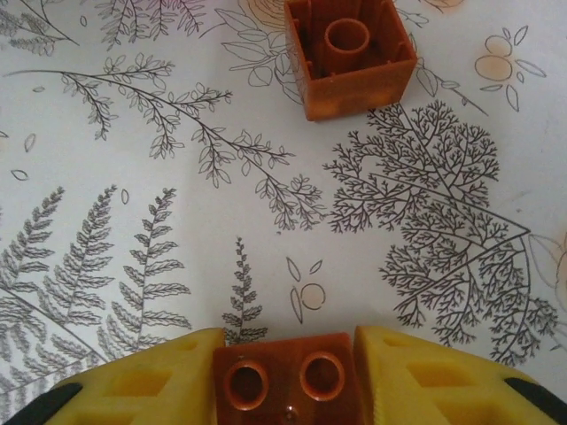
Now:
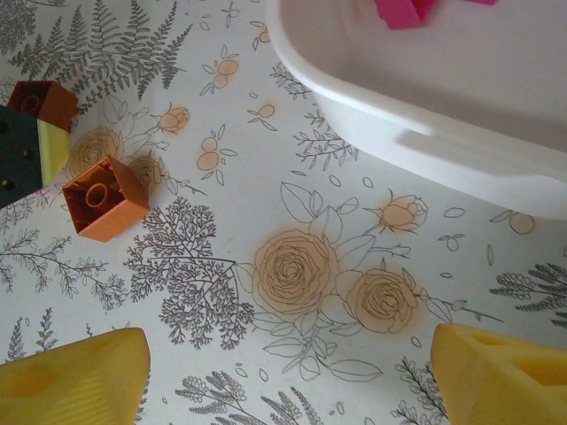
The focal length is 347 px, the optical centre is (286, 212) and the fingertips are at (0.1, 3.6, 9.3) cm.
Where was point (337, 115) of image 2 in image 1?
out of view
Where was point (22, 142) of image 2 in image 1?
out of view
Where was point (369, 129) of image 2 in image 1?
out of view
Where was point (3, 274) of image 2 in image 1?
[96, 109]
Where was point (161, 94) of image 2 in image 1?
out of view
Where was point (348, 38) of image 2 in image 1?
out of view
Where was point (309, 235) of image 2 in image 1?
out of view
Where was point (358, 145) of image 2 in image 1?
out of view
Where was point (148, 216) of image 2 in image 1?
[380, 110]
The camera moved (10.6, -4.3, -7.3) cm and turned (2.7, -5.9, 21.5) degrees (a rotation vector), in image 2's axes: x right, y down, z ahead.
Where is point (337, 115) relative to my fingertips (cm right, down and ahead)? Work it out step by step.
Match in image 1: out of view, so can't triangulate
Depth ≈ 13.4 cm
Right of the camera = (x − centre x) × depth ÷ focal length = (337 − 286) × 13.4 ÷ 347 = 2.0 cm
Down from the camera = (y − centre y) × depth ÷ focal length = (115 − 212) × 13.4 ÷ 347 = -3.7 cm
From the fingertips = (right, down, depth) − fingertips = (2.0, -3.7, 13.4) − (0.1, 3.6, 9.3) = (1.9, -7.3, 4.1) cm
Between the fingers? no
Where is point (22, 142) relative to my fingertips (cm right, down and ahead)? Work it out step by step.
Match in image 1: out of view, so can't triangulate
Depth ≈ 16.7 cm
Right of the camera ≈ -12.9 cm
Down from the camera ≈ -3.4 cm
From the fingertips = (right, down, depth) − fingertips = (-12.9, -3.4, 16.7) − (0.1, 3.6, 9.3) = (-13.0, -7.0, 7.4) cm
Between the fingers? no
